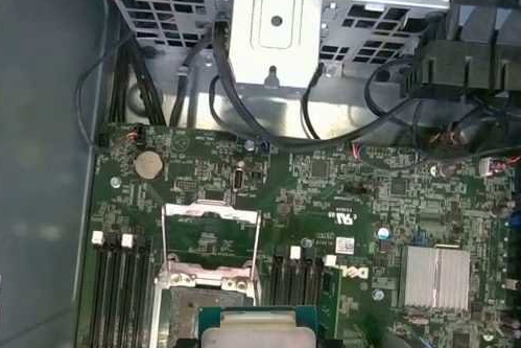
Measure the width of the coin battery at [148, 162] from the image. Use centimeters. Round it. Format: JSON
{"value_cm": 2}
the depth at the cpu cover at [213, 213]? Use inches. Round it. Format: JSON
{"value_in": 12}
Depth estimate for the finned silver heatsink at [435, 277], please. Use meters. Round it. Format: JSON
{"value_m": 0.28}
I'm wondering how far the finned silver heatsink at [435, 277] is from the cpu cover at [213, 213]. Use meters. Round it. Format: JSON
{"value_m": 0.16}
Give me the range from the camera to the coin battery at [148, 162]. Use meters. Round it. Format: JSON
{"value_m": 0.30}
